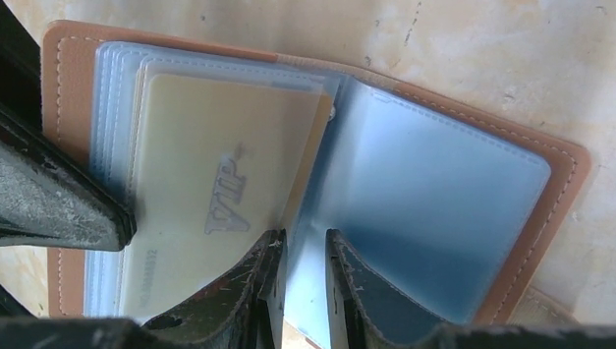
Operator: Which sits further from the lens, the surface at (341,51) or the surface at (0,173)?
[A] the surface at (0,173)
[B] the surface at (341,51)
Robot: B
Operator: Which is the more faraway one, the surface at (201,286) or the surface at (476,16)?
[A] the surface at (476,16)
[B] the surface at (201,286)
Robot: B
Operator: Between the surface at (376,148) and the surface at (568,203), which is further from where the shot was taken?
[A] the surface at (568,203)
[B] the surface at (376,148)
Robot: B
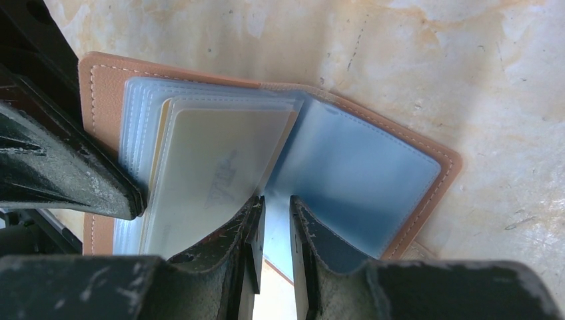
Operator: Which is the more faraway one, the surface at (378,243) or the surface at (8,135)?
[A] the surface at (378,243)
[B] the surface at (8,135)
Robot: A
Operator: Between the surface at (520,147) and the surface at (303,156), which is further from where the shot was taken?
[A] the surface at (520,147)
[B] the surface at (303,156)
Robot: B
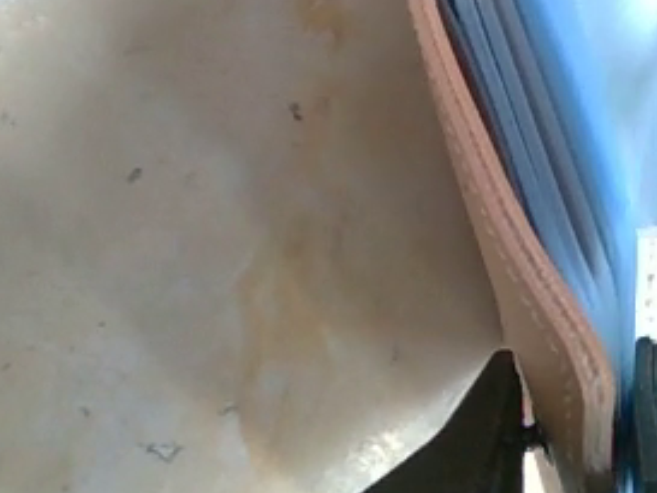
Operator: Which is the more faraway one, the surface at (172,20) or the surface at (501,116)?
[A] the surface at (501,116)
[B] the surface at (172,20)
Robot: B
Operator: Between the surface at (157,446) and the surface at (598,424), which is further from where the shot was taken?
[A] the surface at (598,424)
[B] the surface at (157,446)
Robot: B
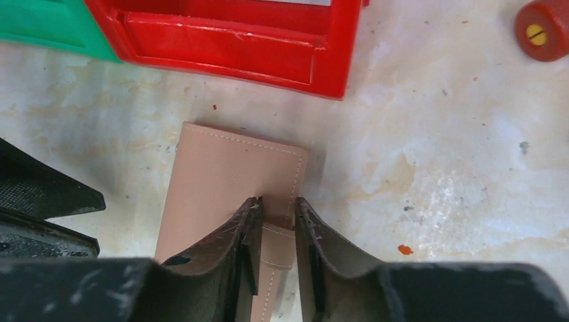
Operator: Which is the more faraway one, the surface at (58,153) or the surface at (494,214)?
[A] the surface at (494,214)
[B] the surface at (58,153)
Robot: B
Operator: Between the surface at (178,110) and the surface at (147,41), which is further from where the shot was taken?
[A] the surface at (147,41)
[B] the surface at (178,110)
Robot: B
